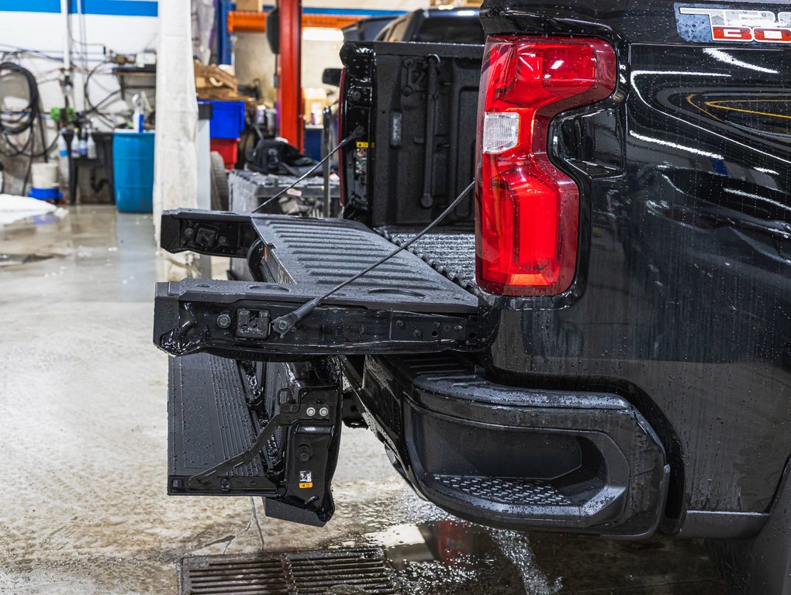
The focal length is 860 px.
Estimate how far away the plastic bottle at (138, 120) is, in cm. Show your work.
Edge pixels: (139, 110), (138, 132)
True span ≈ 30.2 cm
Apparent span = √((139 − 138)² + (132 − 110)²) = 22 px
Distance = focal length × true span ÷ apparent span = 860 × 30.2 ÷ 22 = 1180.5 cm
